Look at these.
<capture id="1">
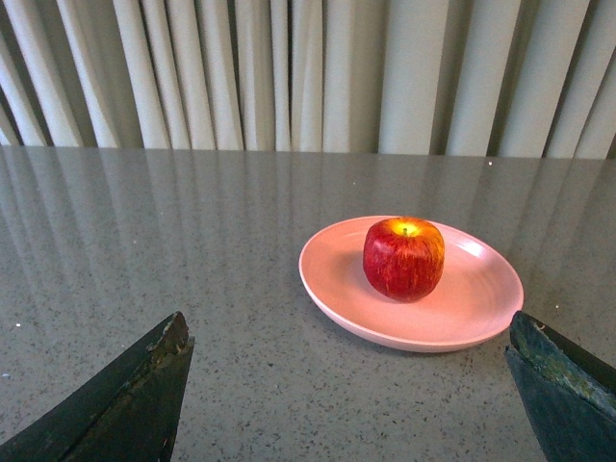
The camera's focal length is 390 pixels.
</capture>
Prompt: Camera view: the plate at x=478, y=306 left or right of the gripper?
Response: Right.

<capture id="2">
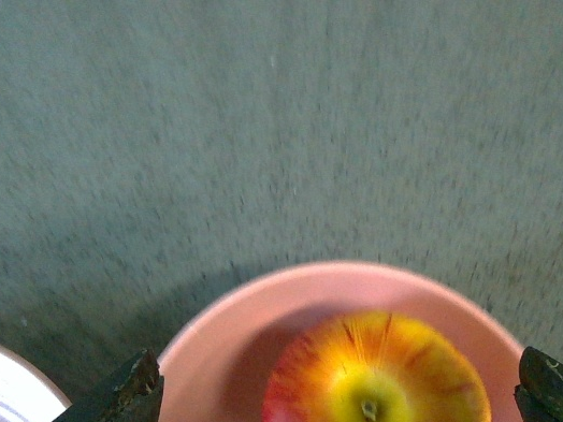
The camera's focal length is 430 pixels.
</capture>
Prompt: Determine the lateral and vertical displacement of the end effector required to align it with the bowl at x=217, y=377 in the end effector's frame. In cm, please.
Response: 3.4cm left and 3.7cm down in the gripper's frame.

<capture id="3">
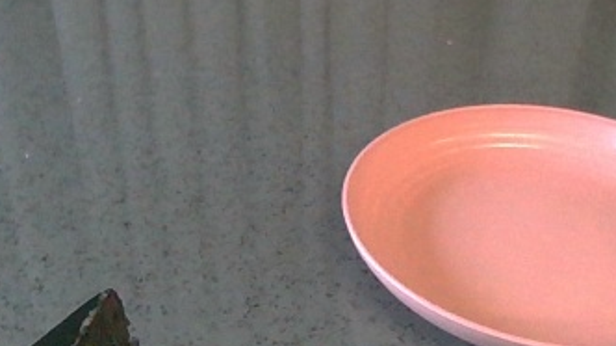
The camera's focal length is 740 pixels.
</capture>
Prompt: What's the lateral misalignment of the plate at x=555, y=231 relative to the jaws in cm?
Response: About 8.9cm right, I think.

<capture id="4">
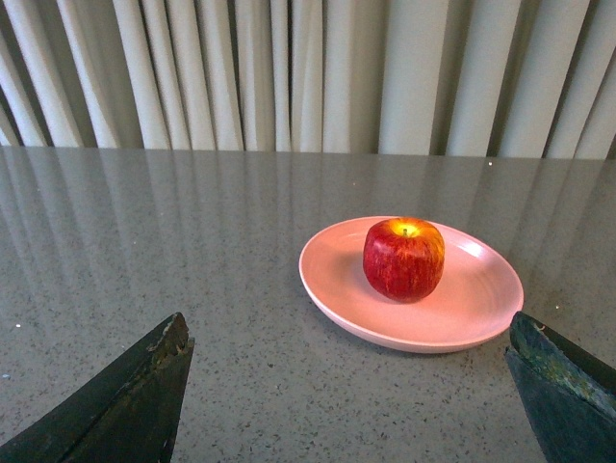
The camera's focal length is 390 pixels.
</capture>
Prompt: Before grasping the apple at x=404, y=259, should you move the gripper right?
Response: yes

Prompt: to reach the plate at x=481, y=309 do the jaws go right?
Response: yes

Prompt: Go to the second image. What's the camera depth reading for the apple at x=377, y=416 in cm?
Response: It's about 11.4cm away.

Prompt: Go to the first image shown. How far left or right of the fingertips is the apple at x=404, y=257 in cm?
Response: 6.7cm right, roughly.

